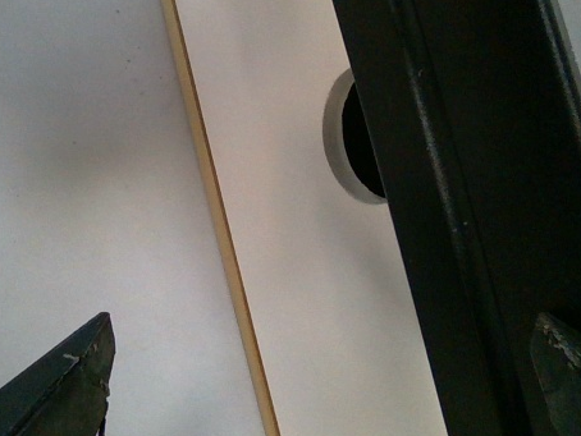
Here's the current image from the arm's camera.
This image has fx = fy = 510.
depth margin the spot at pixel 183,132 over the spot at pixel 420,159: 15 cm.
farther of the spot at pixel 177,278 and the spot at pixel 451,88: The spot at pixel 177,278.
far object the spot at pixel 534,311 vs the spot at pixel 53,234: The spot at pixel 53,234.
